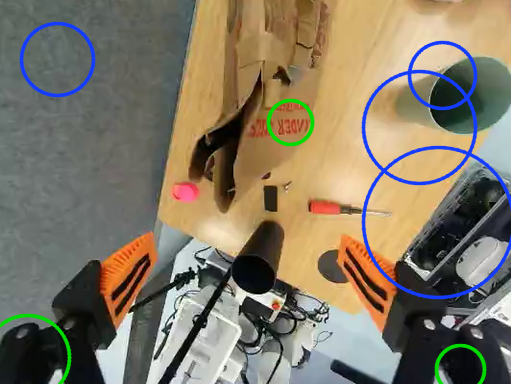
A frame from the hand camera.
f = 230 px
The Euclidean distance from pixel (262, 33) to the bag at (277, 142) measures 7.8 in.
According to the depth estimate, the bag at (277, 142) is 14.5 in from the camera.
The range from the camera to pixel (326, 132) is 19.1 in.
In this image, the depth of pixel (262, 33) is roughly 7.1 in.
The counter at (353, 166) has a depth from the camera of 19.3 in.
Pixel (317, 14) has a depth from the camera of 11.8 in.
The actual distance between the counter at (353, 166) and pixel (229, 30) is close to 14.3 in.
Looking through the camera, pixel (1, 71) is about 9.6 in away.
